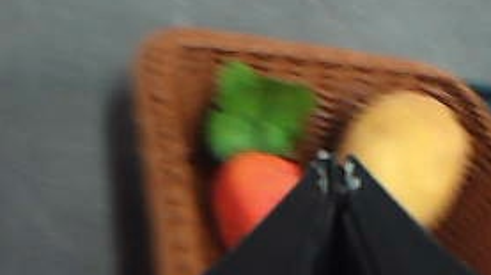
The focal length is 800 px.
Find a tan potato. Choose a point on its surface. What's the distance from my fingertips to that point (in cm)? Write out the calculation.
Where the fingertips would meet: pixel (337, 183), depth ≈ 13.3 cm
Tan potato: pixel (408, 139), depth ≈ 37.3 cm
Ahead = object depth - fingertip depth = 37.3 - 13.3 = 24.0 cm
Right of the fingertips ≈ 3.3 cm
Down from the fingertips ≈ 2.8 cm
Straight-line distance = sqrt(ahead^2 + right^2 + down^2) = sqrt(24.0^2 + 3.3^2 + 2.8^2) = 24.4 cm
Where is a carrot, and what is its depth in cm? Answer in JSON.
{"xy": [250, 183], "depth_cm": 34.0}
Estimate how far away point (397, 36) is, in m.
0.605
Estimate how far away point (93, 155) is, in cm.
38.8
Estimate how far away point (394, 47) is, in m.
0.590
